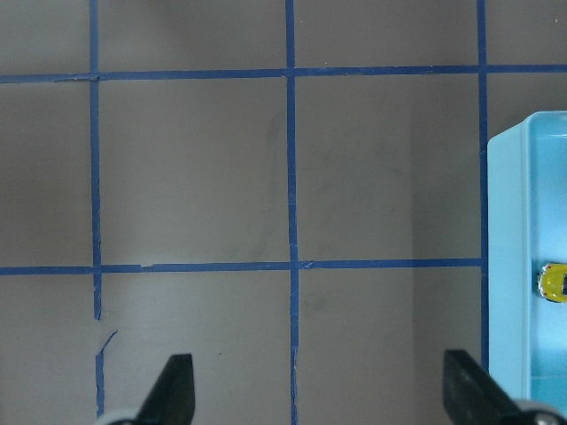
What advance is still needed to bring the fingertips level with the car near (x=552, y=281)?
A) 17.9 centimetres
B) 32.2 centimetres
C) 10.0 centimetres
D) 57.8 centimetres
B
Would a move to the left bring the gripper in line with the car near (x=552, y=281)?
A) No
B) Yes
A
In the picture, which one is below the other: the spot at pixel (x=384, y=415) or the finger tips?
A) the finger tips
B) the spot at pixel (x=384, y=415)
B
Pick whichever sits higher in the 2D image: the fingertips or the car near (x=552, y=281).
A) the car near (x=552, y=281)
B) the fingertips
A
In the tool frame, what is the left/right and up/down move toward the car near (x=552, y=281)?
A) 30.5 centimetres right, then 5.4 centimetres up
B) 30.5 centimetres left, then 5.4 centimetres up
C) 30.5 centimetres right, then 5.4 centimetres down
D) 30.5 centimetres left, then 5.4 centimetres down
C
